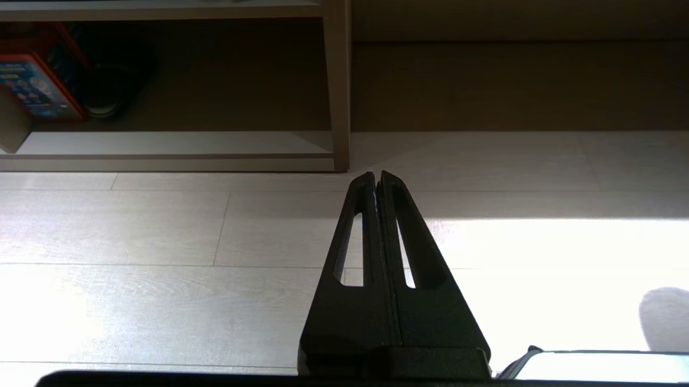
- depth at the surface at (x=169, y=65): 102 cm
- the surface at (x=57, y=220) / the surface at (x=67, y=49) distance: 42 cm
- the surface at (x=67, y=49) or the surface at (x=202, y=350) farther away: The surface at (x=67, y=49)
- the surface at (x=68, y=52) z-depth: 85 cm
- closer to viewer the surface at (x=57, y=220) vs the surface at (x=638, y=19): The surface at (x=57, y=220)
